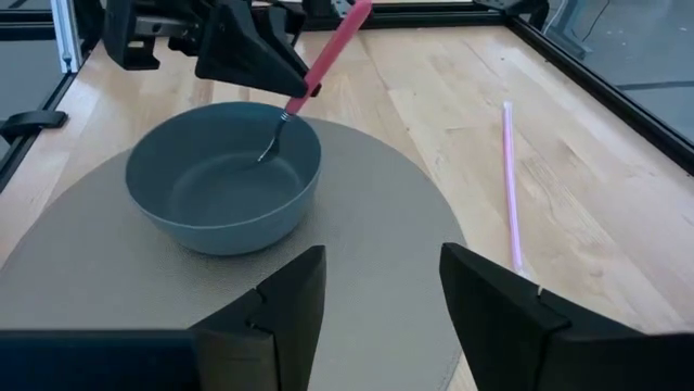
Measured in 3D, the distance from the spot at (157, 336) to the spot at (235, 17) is 24.6cm.
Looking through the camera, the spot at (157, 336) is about 3.5cm away.
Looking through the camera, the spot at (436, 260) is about 31.1cm away.
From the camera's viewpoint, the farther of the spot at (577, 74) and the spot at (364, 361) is the spot at (577, 74).
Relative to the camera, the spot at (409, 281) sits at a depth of 29.4cm.
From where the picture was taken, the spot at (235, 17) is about 23.3cm away.
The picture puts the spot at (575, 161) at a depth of 41.7cm.
